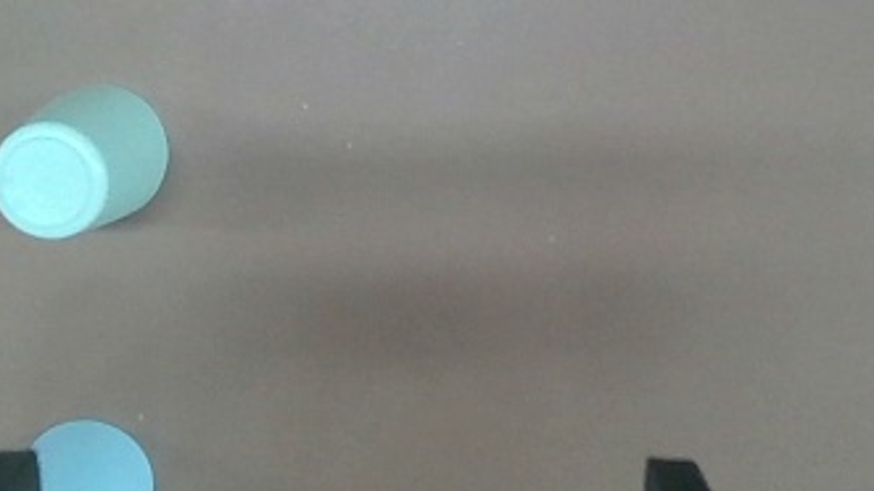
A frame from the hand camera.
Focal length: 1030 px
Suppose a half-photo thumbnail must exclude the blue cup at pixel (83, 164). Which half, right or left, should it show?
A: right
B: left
A: right
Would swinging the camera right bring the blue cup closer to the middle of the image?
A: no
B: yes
A: no
